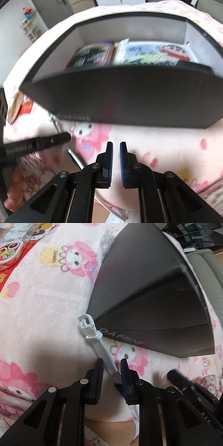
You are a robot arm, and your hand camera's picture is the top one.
Which of these two is further from the camera: the box seen at x=134, y=96, the spot at x=41, y=140?

The spot at x=41, y=140

Compute the depth of the purple pack seen at x=91, y=55 in camera coordinates.

19.5cm

Straight-line distance, the spot at x=194, y=106 to the purple pack seen at x=91, y=55?

20.1cm

Find the real distance, not the image one, between the spot at x=85, y=129 and the box seen at x=134, y=96.

10.5cm

I want to know how far the cartoon pouch seen at x=157, y=53 is from the camera.

15.9cm

